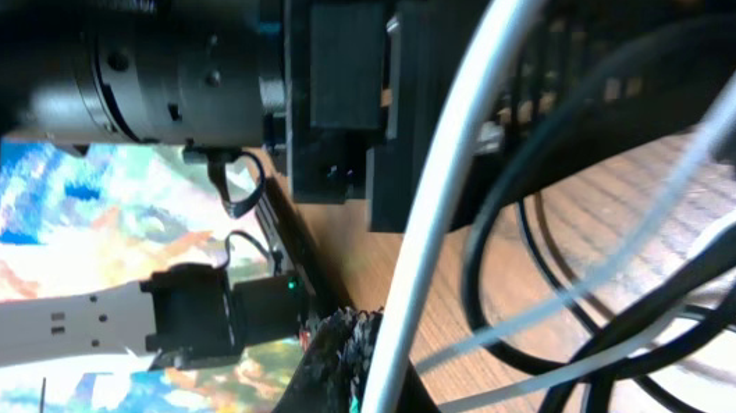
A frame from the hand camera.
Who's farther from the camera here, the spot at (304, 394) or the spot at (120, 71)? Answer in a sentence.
It's the spot at (120, 71).
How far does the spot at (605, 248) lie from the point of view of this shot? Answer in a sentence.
The depth is 18.0 centimetres.
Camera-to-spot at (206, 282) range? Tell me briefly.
Depth: 40.4 centimetres.
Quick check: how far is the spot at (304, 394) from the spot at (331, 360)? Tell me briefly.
Roughly 1.0 centimetres.
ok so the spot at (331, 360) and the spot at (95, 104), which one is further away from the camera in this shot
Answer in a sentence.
The spot at (95, 104) is the more distant one.
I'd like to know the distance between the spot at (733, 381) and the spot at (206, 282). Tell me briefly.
36.5 centimetres or so.
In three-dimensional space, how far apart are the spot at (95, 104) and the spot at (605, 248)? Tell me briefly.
Around 18.4 centimetres.
